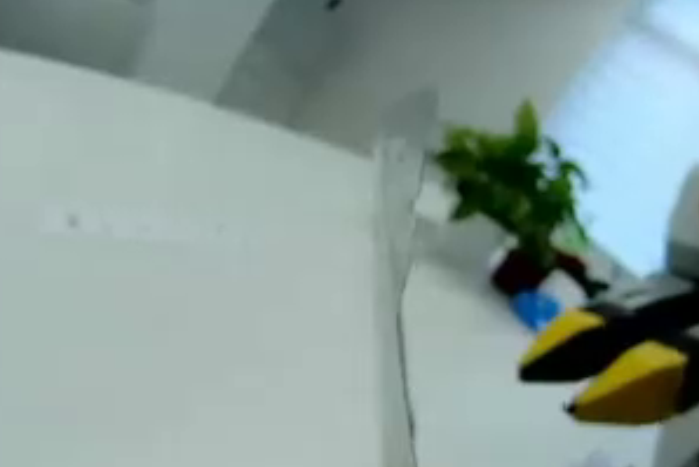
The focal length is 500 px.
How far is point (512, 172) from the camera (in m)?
1.016
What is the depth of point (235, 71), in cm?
317.7
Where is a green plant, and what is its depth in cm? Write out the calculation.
Pixel: (514, 179)
Edges: (496, 134), (542, 267)
Size in the image = sqrt((542 - 496)^2 + (267 - 134)^2) = 141 px
True size: about 30.8 cm
Distance = focal length * true size / size in the image = 500 * 30.8 / 141 = 109.2 cm
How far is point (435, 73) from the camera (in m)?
2.585
